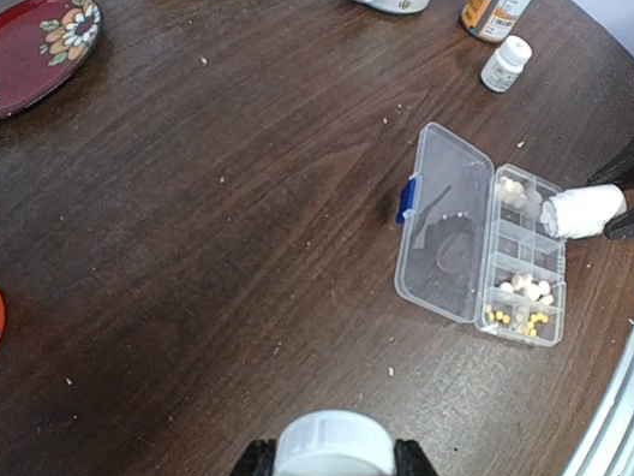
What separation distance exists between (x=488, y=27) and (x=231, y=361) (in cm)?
37.5

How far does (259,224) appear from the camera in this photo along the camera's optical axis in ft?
0.83

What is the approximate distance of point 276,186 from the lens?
26.4 cm

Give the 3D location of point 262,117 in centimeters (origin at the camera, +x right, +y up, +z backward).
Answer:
(-4.0, 8.7, -28.3)

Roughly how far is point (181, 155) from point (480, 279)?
0.711 ft

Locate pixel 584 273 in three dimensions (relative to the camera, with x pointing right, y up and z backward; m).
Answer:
(0.217, -0.027, -0.278)

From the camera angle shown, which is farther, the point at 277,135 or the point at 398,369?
the point at 277,135

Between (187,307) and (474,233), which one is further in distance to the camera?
(474,233)

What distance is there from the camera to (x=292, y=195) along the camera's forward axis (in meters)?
0.26

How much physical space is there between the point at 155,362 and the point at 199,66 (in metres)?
0.22

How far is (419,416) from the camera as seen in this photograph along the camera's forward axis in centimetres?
22.4

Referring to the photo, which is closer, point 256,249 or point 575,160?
point 256,249

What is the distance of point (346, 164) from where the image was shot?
27.9 centimetres

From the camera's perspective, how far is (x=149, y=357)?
214 mm

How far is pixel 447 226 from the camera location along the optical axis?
0.27 metres

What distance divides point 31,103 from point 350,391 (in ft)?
1.01

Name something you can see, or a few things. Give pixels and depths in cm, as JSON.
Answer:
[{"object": "table", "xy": [233, 253], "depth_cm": 24.4}, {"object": "white cap", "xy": [334, 463], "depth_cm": 7.4}]

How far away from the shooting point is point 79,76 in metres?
0.28
